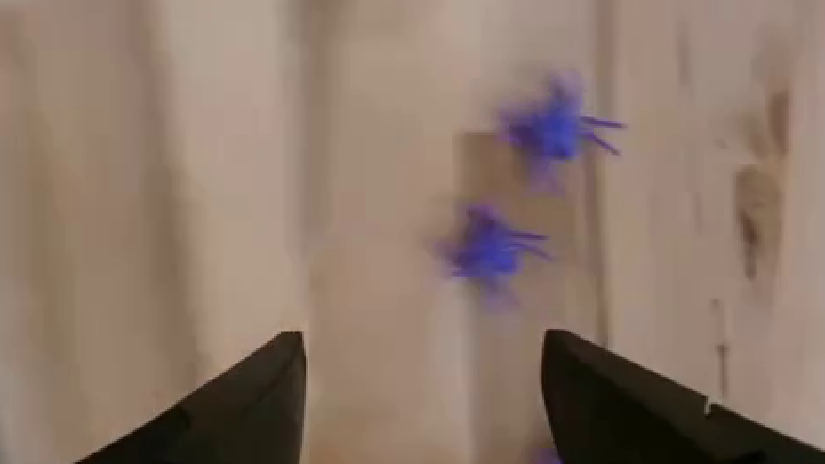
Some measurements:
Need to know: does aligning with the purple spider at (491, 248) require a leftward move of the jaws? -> No.
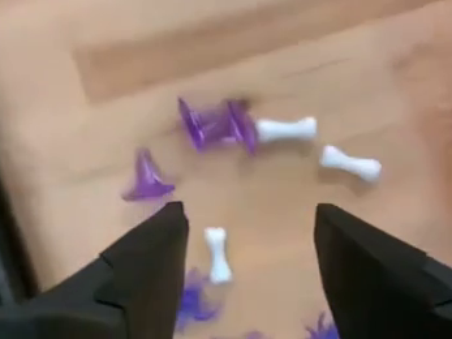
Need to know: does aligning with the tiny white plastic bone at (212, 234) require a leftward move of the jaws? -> Yes.
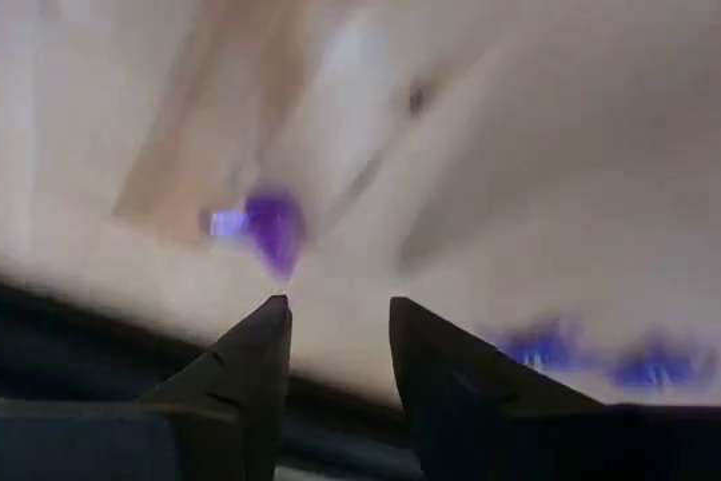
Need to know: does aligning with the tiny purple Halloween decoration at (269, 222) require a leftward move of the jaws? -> Yes.
